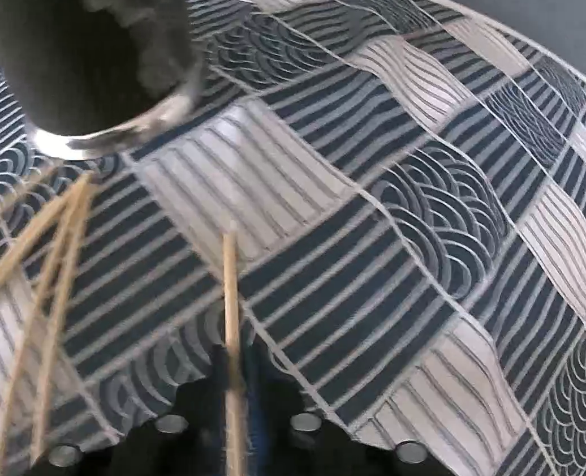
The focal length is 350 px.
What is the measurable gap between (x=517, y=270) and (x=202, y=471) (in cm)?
17.7

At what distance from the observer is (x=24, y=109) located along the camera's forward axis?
0.135 meters

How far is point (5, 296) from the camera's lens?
0.385 feet

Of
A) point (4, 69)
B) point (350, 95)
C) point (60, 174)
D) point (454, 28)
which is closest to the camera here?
point (4, 69)

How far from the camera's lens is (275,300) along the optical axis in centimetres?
13.5

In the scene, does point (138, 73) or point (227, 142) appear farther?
point (227, 142)

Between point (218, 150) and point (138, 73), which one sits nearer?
point (138, 73)

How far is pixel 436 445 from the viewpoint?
0.119 m

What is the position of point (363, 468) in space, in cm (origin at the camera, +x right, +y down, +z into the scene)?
(1.8, 4.8, 6.2)

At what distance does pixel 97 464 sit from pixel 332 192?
0.140 m

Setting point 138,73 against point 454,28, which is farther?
point 454,28

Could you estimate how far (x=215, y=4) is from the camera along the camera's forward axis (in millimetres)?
226

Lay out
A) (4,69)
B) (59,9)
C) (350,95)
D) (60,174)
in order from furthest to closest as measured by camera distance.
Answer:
(350,95) → (60,174) → (4,69) → (59,9)

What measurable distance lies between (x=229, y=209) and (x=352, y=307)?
67 mm

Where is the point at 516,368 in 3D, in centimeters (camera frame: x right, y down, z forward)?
(11.4, 5.9, 13.8)

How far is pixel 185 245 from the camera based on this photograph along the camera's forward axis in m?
0.140

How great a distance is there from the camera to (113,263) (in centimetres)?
13.2

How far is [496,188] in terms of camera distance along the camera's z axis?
0.181 meters

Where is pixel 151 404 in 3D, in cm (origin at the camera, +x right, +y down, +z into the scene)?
(-5.1, 6.2, 11.2)

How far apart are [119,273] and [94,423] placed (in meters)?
0.064

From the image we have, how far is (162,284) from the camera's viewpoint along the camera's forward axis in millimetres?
132

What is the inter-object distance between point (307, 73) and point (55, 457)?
216mm

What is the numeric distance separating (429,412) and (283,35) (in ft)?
0.774
